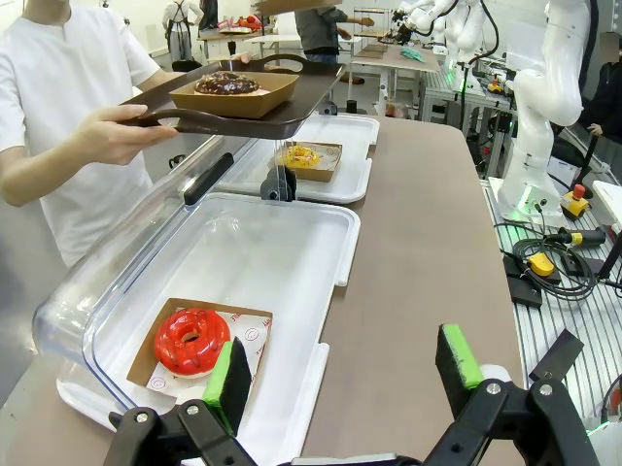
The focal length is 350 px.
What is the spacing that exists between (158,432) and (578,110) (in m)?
0.955

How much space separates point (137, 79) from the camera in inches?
26.53

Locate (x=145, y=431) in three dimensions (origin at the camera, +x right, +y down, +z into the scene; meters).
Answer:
(-0.048, 0.056, 0.084)

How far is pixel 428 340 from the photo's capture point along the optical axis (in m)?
0.420

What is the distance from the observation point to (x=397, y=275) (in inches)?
20.18

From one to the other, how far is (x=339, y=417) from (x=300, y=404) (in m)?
0.048

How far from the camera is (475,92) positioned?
2.050 m

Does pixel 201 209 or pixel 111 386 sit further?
pixel 201 209

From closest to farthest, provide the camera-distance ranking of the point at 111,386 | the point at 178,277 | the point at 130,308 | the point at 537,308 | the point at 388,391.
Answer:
the point at 111,386
the point at 388,391
the point at 130,308
the point at 178,277
the point at 537,308

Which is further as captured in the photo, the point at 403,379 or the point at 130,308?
the point at 130,308

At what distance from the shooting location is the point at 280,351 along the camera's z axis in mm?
405

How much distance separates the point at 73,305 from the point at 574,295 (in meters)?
0.853

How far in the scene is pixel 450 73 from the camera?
7.924 feet

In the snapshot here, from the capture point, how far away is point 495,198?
95.9 centimetres

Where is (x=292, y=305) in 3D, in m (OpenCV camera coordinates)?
(-0.024, 0.089, 0.462)

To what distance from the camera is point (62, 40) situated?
0.451 metres

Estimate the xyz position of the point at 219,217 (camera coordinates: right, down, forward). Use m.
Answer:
(-0.163, -0.036, 0.616)

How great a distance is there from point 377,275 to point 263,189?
9.86 inches

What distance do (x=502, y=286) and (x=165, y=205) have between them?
48.1cm

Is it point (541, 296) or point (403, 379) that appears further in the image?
point (541, 296)

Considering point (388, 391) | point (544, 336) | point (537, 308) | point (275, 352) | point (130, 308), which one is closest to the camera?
point (388, 391)

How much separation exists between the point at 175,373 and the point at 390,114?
2530 mm

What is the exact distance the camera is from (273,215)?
0.618 m
